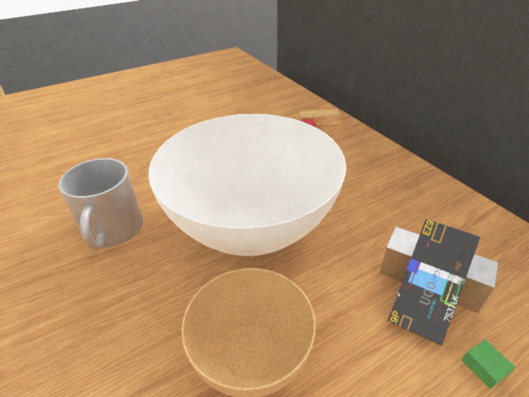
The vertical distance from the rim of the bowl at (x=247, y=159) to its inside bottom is 117 millimetres.
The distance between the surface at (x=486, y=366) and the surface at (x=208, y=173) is 421 millimetres.
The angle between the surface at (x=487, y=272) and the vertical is 90°.
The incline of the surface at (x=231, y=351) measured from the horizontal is 0°.
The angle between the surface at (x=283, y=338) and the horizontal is 40°.
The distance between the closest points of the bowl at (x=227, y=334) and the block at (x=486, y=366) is 161 millimetres.
